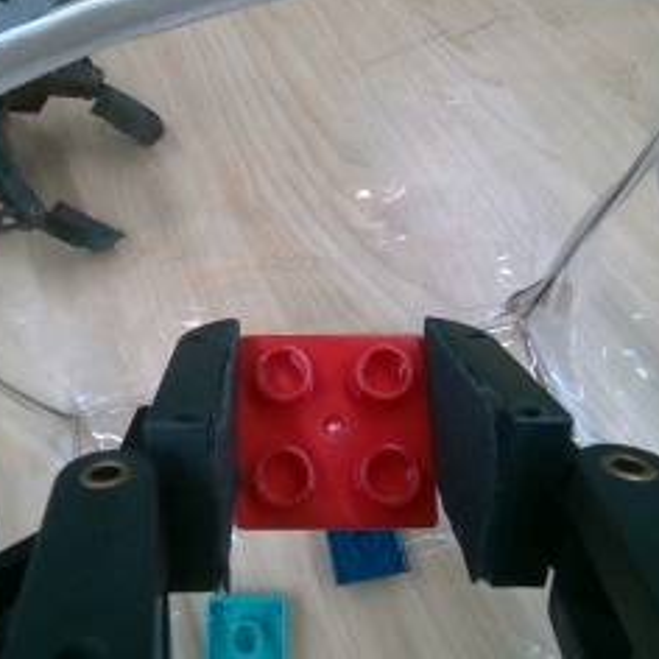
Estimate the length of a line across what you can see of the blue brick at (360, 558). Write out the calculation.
Real size ~ 3.3 cm
Opposite edges: (330, 558), (409, 558)
Size in the image = 409 - 330 = 79 px
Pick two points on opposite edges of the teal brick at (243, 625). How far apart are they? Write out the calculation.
Real size ~ 3.3 cm
Opposite edges: (205, 625), (286, 625)
Size in the image = 286 - 205 = 81 px
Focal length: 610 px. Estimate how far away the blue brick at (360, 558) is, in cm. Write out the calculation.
Depth = focal length * real size / size in the image = 610 * 3.3 / 79 = 25.5 cm
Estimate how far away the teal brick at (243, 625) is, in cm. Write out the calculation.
Depth = focal length * real size / size in the image = 610 * 3.3 / 81 = 24.9 cm
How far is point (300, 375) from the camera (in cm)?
10.4
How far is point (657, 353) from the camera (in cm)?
29.3
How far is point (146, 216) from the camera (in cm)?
34.8
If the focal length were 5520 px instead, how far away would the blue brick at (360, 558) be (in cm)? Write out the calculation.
Depth = focal length * real size / size in the image = 5520 * 3.3 / 79 = 230.6 cm
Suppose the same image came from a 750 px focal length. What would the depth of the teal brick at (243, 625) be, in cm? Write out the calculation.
Depth = focal length * real size / size in the image = 750 * 3.3 / 81 = 30.6 cm
